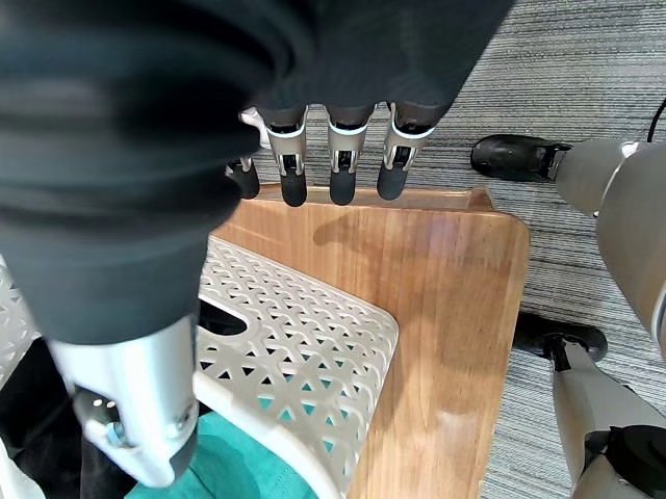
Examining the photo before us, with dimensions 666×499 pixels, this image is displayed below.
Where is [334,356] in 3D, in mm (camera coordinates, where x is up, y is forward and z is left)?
(-49, 177, -10)

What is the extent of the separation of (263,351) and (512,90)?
1.942ft

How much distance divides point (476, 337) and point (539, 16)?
54.2 cm

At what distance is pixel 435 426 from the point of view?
0.282 meters

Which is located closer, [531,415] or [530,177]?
[530,177]

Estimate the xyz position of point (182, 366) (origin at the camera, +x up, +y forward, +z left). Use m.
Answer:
(-0.023, 0.073, 0.030)

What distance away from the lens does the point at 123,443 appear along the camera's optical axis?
0.229 feet

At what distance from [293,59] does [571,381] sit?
21.53 inches

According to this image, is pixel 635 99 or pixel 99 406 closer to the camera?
pixel 99 406

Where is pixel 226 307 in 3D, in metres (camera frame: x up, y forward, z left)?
(-0.025, 0.197, 0.054)

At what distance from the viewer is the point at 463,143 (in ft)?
1.867

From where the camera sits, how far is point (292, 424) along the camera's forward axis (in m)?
0.126

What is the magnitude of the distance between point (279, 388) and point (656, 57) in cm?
68.5

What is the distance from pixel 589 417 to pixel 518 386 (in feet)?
1.121

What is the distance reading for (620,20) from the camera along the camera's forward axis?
1.505 feet

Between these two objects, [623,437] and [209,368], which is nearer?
[209,368]

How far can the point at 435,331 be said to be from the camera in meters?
0.257

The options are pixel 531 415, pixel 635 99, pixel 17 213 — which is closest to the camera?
pixel 17 213

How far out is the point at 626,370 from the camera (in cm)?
55.9

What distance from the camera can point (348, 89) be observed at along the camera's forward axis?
8.2 cm

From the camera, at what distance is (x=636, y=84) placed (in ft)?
1.541

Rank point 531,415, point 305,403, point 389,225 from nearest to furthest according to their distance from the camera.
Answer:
point 305,403
point 389,225
point 531,415

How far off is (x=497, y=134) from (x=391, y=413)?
49.0cm
